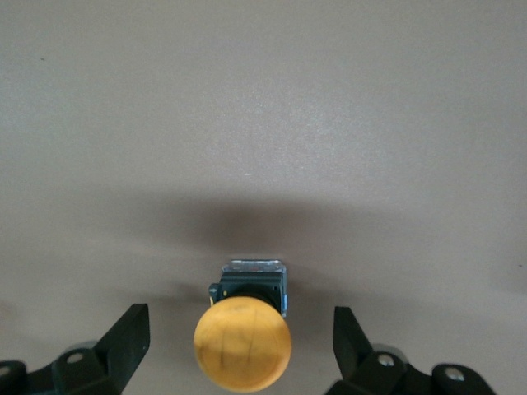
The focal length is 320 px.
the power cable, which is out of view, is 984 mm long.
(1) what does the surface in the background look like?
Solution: it's a plain, pale grey surface with a soft shadow on it.
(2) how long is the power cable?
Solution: 984 mm
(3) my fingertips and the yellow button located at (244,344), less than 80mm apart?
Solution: Yes.
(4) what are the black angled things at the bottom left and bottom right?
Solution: they're the fingers of the gripper.
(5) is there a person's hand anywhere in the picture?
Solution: no, there isn't
